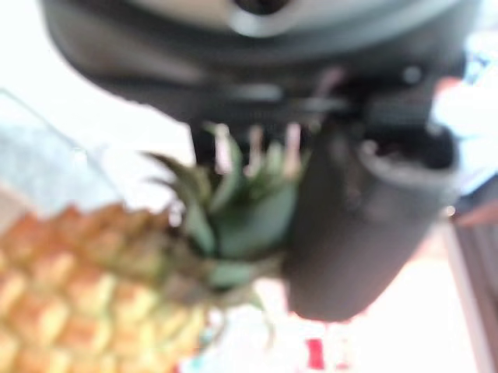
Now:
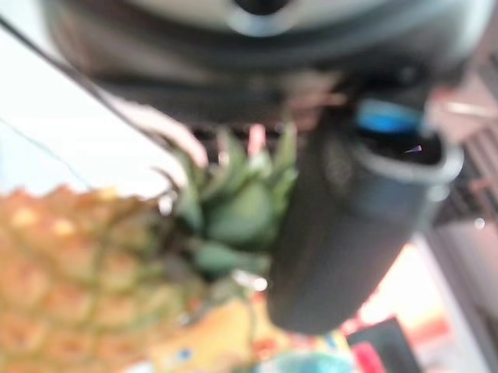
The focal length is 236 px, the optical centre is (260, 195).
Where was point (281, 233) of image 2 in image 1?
on the gripper
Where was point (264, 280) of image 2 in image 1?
on the gripper
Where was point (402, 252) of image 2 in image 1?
on the gripper
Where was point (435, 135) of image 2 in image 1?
on the gripper
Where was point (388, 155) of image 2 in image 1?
on the gripper
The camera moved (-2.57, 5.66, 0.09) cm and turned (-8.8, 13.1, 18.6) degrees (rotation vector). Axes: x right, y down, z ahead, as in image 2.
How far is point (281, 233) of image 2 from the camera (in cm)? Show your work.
Match in image 1: it moves with the camera, so can't triangulate
Estimated depth ≈ 8.0 cm
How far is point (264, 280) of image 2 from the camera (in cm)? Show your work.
Match in image 1: it moves with the camera, so can't triangulate
Estimated depth ≈ 9.0 cm
